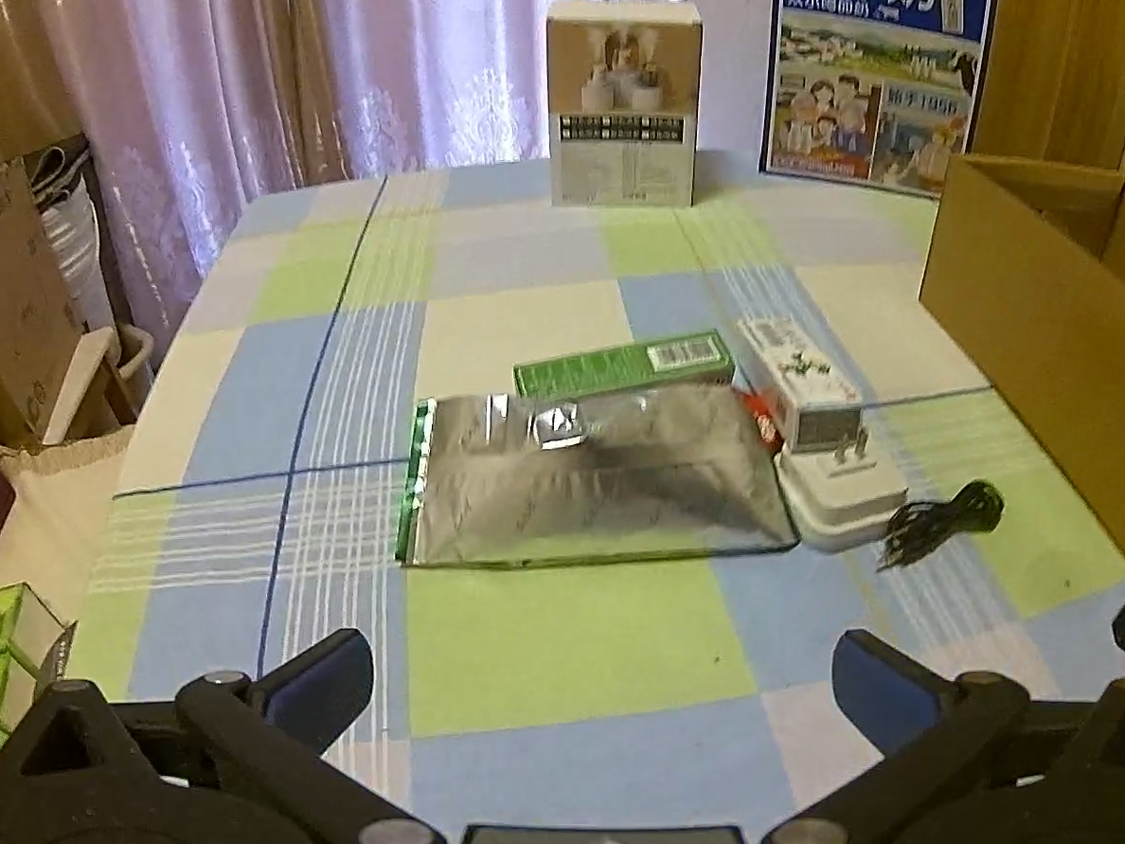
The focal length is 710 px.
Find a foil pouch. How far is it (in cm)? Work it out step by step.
Pixel: (662, 471)
Edge pixels: (405, 486), (772, 467)
Span in pixels = √((772 − 405)² + (486 − 467)²) = 367 px
Actual span ≈ 18.0 cm
Depth = focal length × actual span / span in pixels = 710 × 18.0 / 367 = 34.8 cm
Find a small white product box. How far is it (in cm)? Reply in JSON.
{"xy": [625, 64], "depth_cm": 52.6}
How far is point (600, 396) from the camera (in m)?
0.33
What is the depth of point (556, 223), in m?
0.60
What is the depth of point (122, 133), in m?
1.14
